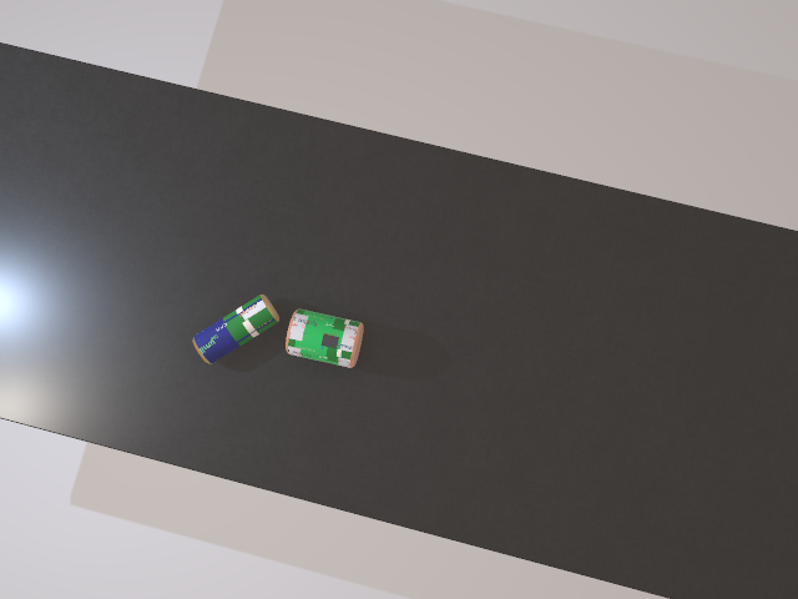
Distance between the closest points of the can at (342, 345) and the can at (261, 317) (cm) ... 3
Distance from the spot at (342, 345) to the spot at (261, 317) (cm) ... 14
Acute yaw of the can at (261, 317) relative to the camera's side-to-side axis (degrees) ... 33
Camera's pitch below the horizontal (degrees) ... 81
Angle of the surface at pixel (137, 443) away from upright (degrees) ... 90
